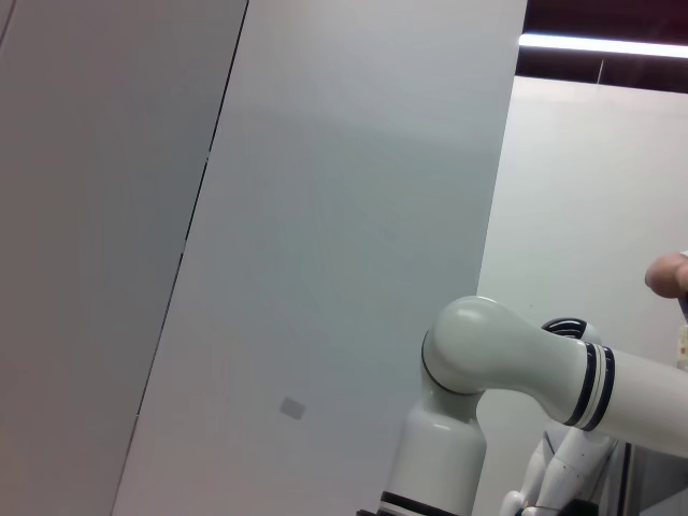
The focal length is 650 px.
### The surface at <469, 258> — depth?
850 millimetres.

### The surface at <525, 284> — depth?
2860 millimetres.

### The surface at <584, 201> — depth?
2917 millimetres.

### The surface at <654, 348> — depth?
2730 millimetres.

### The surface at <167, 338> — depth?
877 millimetres.

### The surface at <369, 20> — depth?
944 millimetres.

